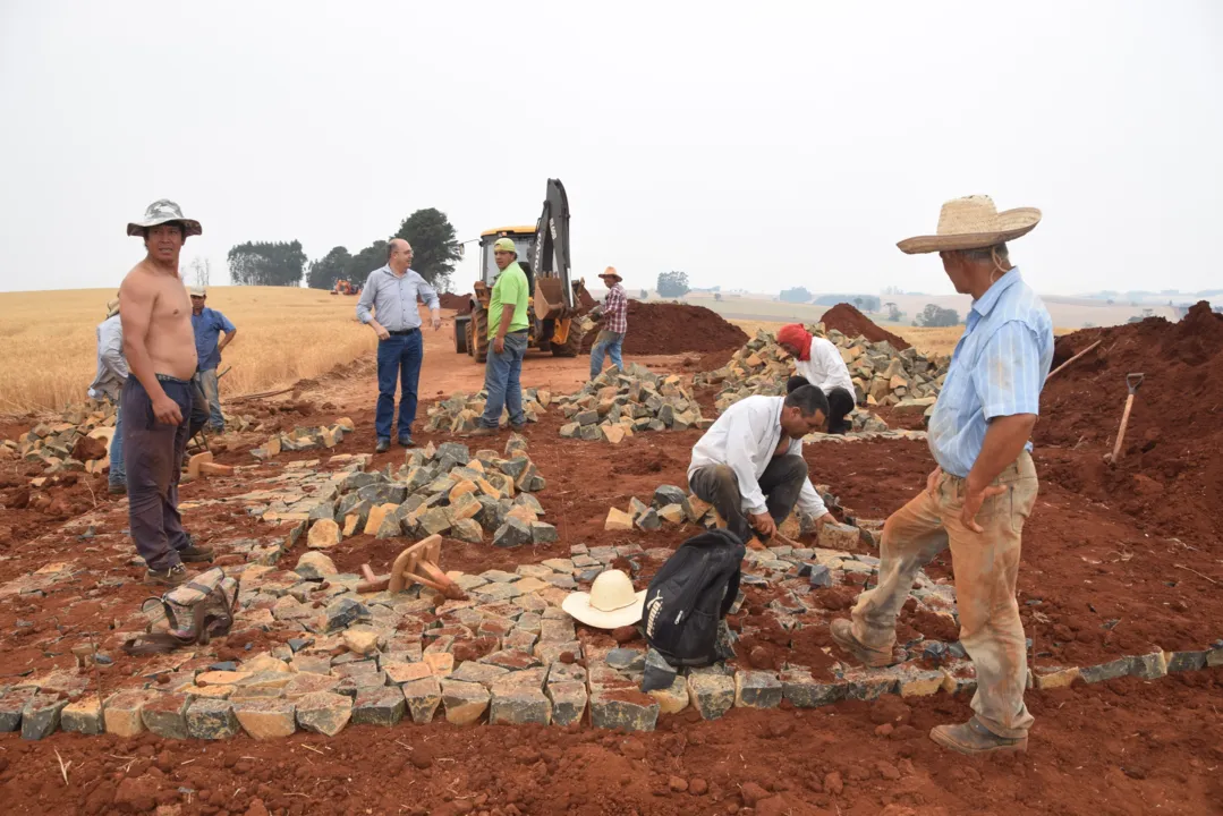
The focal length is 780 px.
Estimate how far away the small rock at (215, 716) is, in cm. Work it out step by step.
Edges: (185, 719), (236, 719)
Real size: about 19.2 cm
Size in the image = 236 - 185 = 51 px
Depth = focal length * real size / size in the image = 780 * 19.2 / 51 = 293.6 cm
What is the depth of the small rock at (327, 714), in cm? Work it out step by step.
Edges: (295, 713), (351, 713)
Real size: about 21.5 cm
Size in the image = 351 - 295 = 56 px
Depth = focal length * real size / size in the image = 780 * 21.5 / 56 = 299.5 cm
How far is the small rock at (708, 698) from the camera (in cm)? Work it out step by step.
Edges: (711, 673), (711, 719)
Real size: about 18.8 cm
Size in the image = 719 - 673 = 46 px
Depth = focal length * real size / size in the image = 780 * 18.8 / 46 = 318.8 cm
